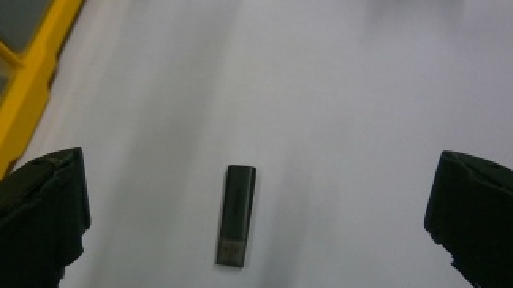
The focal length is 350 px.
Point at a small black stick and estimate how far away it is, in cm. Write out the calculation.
Location: (238, 214)
Opposite edges: (229, 264), (242, 165)
Apparent size = √((242 − 229)² + (264 − 165)²) = 100 px
Real size ≈ 6.0 cm
Depth = focal length × real size / apparent size = 350 × 6.0 / 100 = 21.0 cm
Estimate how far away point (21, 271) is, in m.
0.064
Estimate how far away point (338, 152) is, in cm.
22.0
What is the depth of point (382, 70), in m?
0.237
